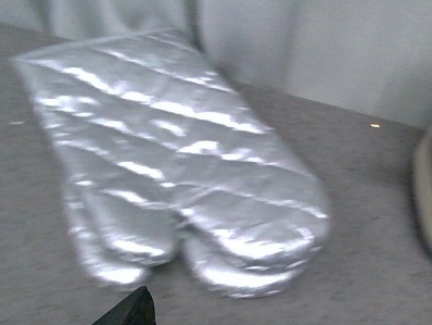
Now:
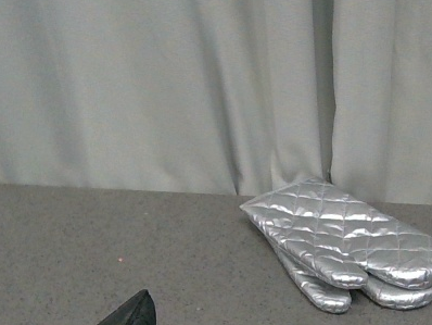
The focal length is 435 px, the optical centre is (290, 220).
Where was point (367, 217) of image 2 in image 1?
[230, 121]
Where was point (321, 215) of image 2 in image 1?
[155, 103]
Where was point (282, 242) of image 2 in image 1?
[59, 146]
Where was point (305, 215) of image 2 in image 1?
[127, 98]
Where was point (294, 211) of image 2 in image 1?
[111, 86]
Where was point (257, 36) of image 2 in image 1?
out of view
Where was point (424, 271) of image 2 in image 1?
[279, 248]
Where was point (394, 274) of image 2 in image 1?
[229, 245]
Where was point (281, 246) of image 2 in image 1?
[56, 152]
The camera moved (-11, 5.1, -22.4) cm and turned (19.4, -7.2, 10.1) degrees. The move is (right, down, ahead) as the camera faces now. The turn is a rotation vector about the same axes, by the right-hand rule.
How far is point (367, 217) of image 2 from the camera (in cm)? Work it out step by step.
Match in image 1: (230, 121)
Lens distortion: small
With the camera's turn undone = (230, 121) rotated by (-19.4, 7.2, -10.1) degrees = (283, 277)
Parallax in x = 283 - 367 = -84 px
Pixels from centre = 283 - 290 = -7 px
Depth = (focal length * move right - pixels from centre * move ahead) / parallax = (435 * (-11) - (-7) * (-22.4)) / (-84) = (-4785 - 156.8) / (-84) = -4941.8 / (-84) = 58.8 cm
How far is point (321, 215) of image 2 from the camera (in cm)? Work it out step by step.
Match in image 1: (155, 103)
Lens distortion: small
With the camera's turn undone = (155, 103) rotated by (-19.4, 7.2, -10.1) degrees = (211, 273)
Parallax in x = 211 - 321 = -110 px
Pixels from centre = 211 - 290 = -79 px
Depth = (focal length * move right - pixels from centre * move ahead) / parallax = (435 * (-11) - (-79) * (-22.4)) / (-110) = (-4785 - 1769.6) / (-110) = -6554.6 / (-110) = 59.6 cm
